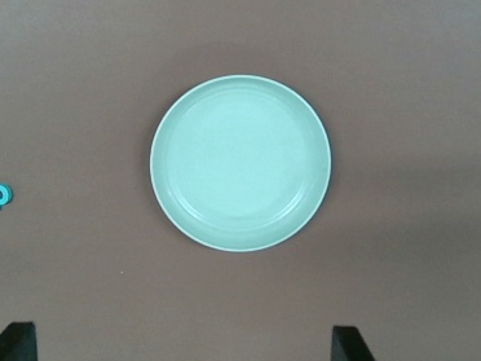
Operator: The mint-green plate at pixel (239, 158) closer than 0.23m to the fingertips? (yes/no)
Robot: no
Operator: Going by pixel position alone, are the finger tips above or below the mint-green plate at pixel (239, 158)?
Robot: below
